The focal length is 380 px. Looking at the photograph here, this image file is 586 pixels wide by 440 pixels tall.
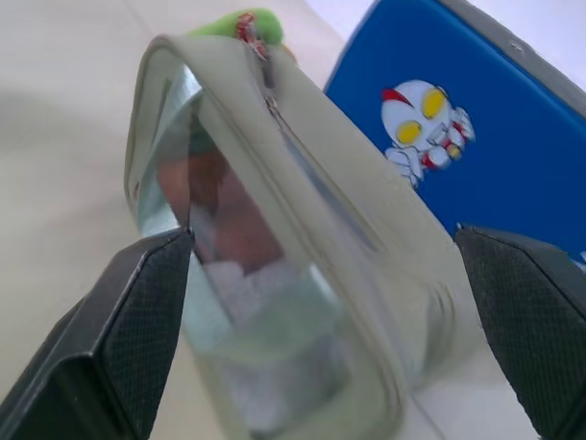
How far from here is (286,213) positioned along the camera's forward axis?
0.15m

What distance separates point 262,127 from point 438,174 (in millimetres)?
232

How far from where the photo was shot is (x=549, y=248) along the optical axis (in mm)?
76

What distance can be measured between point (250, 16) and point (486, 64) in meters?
0.19

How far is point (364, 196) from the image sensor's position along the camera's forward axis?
6.64 inches

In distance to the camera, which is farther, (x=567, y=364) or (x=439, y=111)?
(x=439, y=111)

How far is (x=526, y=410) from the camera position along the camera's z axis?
2.93 inches

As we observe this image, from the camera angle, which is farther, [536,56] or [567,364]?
[536,56]

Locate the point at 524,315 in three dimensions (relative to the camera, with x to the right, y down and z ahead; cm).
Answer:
(4.5, 1.9, 7.4)

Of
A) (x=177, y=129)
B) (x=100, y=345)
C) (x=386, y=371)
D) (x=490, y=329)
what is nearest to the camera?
(x=100, y=345)

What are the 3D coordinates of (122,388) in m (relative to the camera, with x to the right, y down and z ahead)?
(-0.028, 0.028, 0.061)

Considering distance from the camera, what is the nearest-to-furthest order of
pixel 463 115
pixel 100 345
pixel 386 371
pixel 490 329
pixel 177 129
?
pixel 100 345
pixel 490 329
pixel 386 371
pixel 177 129
pixel 463 115

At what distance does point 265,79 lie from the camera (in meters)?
0.20

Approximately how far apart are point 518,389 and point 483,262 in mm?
27

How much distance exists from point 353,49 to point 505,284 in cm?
35.2

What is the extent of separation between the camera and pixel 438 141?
0.34m

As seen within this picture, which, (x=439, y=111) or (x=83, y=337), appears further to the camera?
(x=439, y=111)

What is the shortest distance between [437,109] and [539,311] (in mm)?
300

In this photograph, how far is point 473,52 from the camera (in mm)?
304

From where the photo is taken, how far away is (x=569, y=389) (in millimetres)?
63

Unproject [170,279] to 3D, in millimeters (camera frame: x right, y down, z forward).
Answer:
(-27, 13, 83)

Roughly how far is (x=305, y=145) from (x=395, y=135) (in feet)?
0.74

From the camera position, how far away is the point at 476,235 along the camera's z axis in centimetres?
9.5
